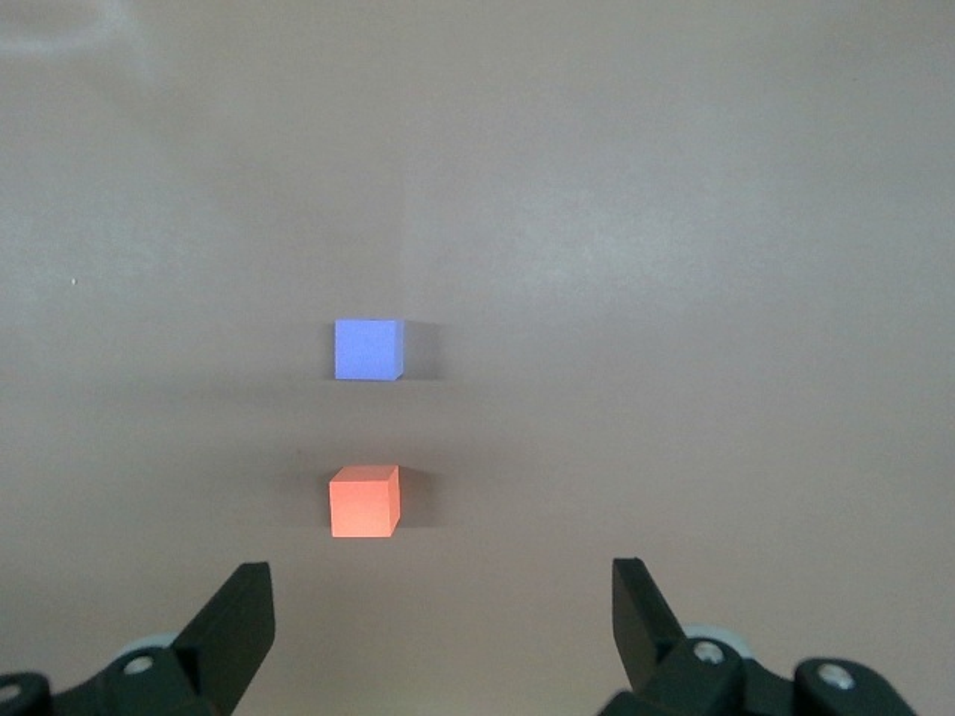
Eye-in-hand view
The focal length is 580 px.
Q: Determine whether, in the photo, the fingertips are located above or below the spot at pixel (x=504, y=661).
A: In the photo, the fingertips are above the spot at pixel (x=504, y=661).
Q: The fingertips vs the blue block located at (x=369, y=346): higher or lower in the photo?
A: The fingertips are lower in the photo.
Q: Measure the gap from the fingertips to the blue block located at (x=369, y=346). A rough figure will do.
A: The fingertips are 44 centimetres from the blue block located at (x=369, y=346).
